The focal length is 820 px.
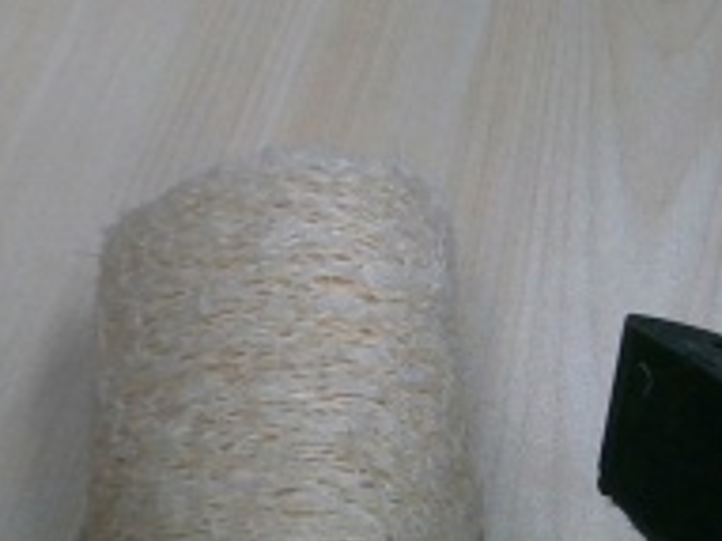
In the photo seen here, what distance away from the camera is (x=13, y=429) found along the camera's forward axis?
0.12 meters

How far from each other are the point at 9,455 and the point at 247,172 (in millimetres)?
66

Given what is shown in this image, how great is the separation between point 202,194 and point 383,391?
0.100 feet

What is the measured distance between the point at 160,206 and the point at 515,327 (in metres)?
0.07

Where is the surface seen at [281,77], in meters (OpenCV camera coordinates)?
(-0.016, -0.038, 0.163)

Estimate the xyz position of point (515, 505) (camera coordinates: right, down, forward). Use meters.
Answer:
(0.024, 0.037, 0.134)

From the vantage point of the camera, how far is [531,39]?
6.91 inches

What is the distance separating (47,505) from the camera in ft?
0.40

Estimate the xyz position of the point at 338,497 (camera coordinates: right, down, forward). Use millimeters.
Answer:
(-2, 23, 82)

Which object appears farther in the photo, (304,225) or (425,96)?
(425,96)

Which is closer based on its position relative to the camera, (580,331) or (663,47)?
(580,331)

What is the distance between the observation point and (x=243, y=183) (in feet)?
0.31

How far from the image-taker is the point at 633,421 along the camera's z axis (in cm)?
9.5

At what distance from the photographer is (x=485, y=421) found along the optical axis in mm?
139

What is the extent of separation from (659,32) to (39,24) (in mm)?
126

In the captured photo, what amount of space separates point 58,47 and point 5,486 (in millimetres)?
88

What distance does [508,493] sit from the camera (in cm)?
13.5

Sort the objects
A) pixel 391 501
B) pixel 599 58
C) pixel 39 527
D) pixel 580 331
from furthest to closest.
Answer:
1. pixel 599 58
2. pixel 580 331
3. pixel 39 527
4. pixel 391 501

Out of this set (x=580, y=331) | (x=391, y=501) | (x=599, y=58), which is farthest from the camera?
(x=599, y=58)

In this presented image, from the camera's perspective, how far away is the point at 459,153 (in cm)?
16.1

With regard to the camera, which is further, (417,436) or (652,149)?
(652,149)

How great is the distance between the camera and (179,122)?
155 millimetres

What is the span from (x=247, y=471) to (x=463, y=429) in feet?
0.10
